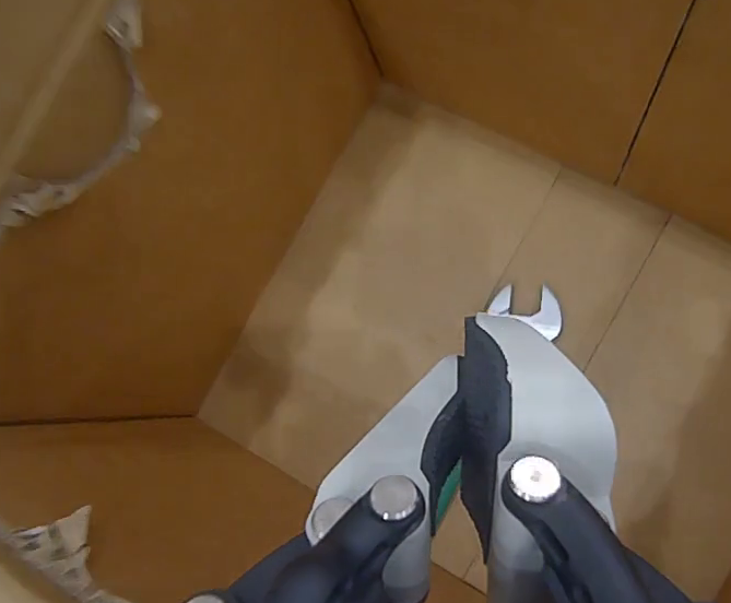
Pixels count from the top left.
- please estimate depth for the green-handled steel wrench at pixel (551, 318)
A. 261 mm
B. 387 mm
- A
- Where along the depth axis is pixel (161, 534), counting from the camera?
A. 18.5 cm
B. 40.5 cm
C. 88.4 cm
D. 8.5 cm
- A
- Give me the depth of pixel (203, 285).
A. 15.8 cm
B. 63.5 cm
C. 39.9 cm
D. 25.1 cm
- D
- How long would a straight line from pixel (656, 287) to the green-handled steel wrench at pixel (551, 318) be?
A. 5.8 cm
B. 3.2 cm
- A
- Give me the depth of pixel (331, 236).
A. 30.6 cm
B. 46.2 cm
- A
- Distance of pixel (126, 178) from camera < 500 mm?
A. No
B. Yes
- B
